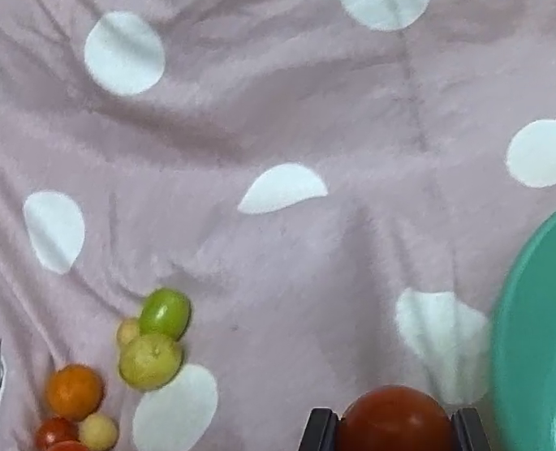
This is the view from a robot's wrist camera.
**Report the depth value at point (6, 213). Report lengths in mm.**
It's roughly 394 mm from the lens.

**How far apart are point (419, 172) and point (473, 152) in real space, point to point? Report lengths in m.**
Around 0.04 m.

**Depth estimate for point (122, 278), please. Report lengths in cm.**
It's 37 cm away.

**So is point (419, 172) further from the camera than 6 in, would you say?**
yep

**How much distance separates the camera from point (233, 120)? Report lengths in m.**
Somewhere near 0.37 m.

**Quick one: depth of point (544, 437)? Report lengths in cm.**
Roughly 17 cm.

